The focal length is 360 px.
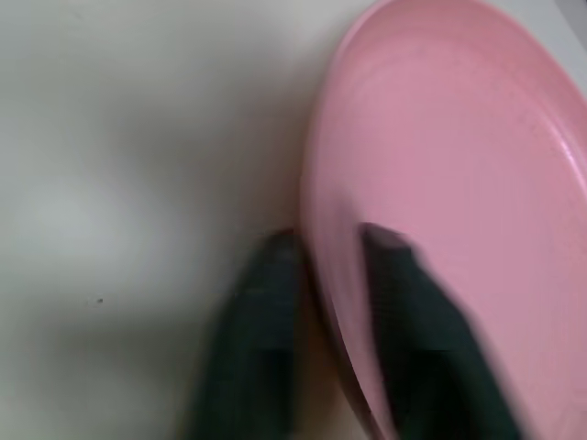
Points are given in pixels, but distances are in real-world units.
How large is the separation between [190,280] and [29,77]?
0.061m

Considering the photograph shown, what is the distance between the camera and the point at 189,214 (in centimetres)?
9.4

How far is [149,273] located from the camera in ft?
0.282

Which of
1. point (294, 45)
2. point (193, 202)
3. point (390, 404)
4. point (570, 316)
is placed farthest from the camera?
point (570, 316)

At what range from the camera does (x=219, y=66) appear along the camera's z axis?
4.28 inches

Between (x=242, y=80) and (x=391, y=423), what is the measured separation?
99mm

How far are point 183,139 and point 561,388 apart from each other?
0.182 m

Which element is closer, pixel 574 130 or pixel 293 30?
pixel 293 30

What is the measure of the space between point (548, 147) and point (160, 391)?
21.2 centimetres

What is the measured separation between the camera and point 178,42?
10.4 centimetres

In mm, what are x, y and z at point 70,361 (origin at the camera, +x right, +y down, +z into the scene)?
(-46, 30, 74)

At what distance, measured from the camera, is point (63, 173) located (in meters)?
0.082

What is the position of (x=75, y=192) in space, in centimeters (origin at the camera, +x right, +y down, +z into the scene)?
(-4.9, -0.6, 8.3)

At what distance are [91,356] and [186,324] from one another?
0.068ft

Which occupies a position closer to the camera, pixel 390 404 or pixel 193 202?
pixel 390 404

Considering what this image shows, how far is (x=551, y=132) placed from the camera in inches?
7.40

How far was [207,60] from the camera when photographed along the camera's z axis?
0.352 ft

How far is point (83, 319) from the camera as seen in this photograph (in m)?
0.077

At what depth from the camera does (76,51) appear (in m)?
0.090

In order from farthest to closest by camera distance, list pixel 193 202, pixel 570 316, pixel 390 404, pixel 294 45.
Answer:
1. pixel 570 316
2. pixel 294 45
3. pixel 193 202
4. pixel 390 404

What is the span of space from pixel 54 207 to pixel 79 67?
3.7 cm

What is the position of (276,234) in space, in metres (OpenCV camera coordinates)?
(-0.003, 0.004, 0.099)
